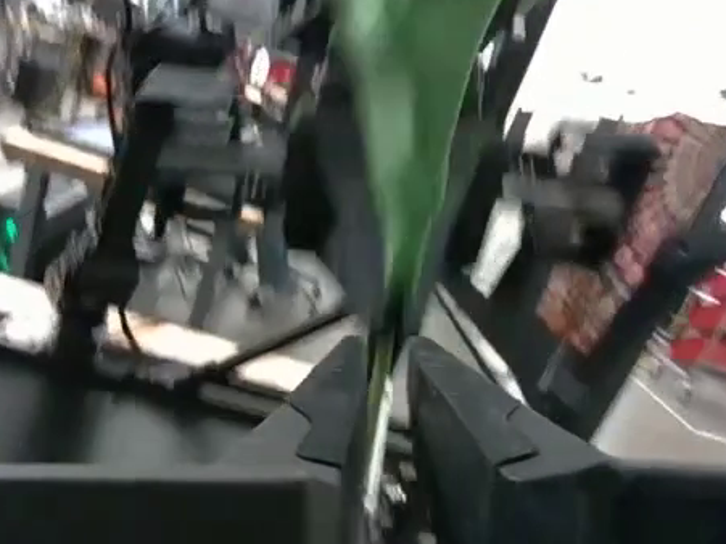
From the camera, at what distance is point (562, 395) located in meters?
0.676

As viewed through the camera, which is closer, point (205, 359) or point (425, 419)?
point (425, 419)

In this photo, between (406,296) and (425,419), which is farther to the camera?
(406,296)

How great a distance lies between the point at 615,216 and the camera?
20.4 cm

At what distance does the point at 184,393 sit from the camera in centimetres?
64.2

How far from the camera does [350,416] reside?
7.1 centimetres

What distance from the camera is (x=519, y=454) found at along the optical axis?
0.062 metres

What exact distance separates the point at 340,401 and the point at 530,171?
0.159 metres

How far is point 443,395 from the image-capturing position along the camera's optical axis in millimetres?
80

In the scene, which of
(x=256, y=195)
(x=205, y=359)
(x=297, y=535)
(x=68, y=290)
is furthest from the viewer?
(x=205, y=359)

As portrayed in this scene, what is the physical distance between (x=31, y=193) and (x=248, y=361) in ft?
4.451

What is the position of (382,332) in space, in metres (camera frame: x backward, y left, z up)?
(-0.124, -0.004, -0.014)

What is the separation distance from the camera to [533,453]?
0.062 m

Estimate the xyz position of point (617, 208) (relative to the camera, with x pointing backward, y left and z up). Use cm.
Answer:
(-20.3, -9.8, 2.4)

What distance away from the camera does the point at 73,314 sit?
59.8cm

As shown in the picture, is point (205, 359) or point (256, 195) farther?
point (205, 359)

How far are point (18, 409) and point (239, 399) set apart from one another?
9.58 inches

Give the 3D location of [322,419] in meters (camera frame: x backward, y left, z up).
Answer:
(-0.069, 0.005, -0.020)

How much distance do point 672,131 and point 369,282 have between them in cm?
288.0

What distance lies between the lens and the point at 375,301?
0.418ft

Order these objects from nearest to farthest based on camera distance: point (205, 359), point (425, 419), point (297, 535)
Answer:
point (297, 535) → point (425, 419) → point (205, 359)

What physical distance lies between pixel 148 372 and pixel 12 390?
14.7 centimetres

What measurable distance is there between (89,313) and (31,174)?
4.034 feet
